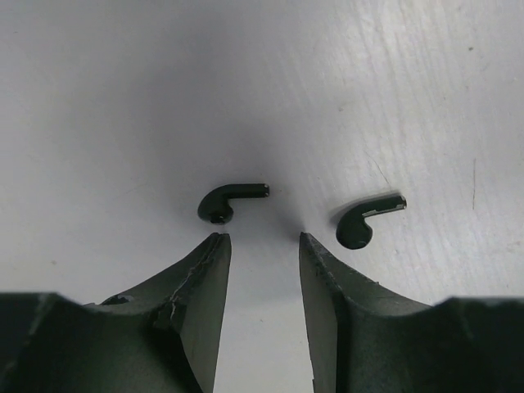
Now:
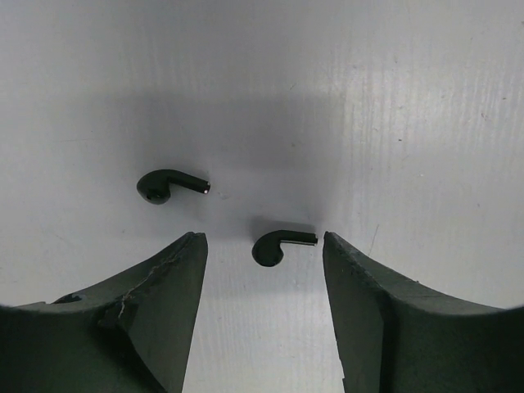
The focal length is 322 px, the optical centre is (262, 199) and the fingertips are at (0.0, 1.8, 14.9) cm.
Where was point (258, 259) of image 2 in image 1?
[345, 243]
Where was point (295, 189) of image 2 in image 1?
[360, 156]
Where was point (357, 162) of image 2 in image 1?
[423, 97]
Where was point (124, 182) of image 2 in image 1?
[184, 213]
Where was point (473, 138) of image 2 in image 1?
out of view
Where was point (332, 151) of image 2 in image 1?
[388, 98]
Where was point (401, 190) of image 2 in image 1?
[492, 107]
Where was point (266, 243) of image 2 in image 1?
[349, 224]
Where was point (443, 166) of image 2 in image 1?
out of view
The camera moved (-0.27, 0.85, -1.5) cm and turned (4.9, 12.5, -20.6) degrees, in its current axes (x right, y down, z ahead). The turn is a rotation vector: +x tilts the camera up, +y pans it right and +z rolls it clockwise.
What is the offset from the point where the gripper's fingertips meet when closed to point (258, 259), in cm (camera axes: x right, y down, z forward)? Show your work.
In image 1: (345, 243)
Lens distortion: small
Corrected for the turn = (345, 243) rotated by (-4.9, -12.5, 20.6) degrees = (250, 283)
Parallax in y = 283 − 259 = 24 px
Pixels from centre = 283 − 199 = 84 px
Depth = (focal length × move down − pixels from centre × move ahead) / parallax = (322 × 0.85 − 84 × (-1.5)) / 24 = (273.7 − (-126)) / 24 = 399.7 / 24 = 16.7 cm
Right of the camera = (x − centre x) × depth / focal length = (258 − 262) × 16.7 / 322 = -0.2 cm
Down from the camera = (y − centre y) × depth / focal length = (259 − 199) × 16.7 / 322 = 3.1 cm
Offset = (right, down, depth) − fingertips = (-0.2, 3.1, 16.7) − (0.0, 1.8, 14.9) = (-0.2, 1.3, 1.8) cm
Is that point where the fingertips would close? no
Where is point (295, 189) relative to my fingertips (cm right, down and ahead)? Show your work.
In image 1: (360, 156)
Lens distortion: small
Corrected for the turn = (360, 156) rotated by (-4.9, -12.5, 20.6) degrees = (292, 208)
Parallax in y = 208 − 189 = 19 px
Pixels from centre = 208 − 199 = 9 px
Depth = (focal length × move down − pixels from centre × move ahead) / parallax = (322 × 0.85 − 9 × (-1.5)) / 19 = (273.7 − (-13.5)) / 19 = 287.2 / 19 = 15.1 cm
Right of the camera = (x − centre x) × depth / focal length = (295 − 262) × 15.1 / 322 = 1.5 cm
Down from the camera = (y − centre y) × depth / focal length = (189 − 199) × 15.1 / 322 = -0.5 cm
Offset = (right, down, depth) − fingertips = (1.5, -0.5, 15.1) − (0.0, 1.8, 14.9) = (1.5, -2.3, 0.2) cm
Is that point where the fingertips would close? no
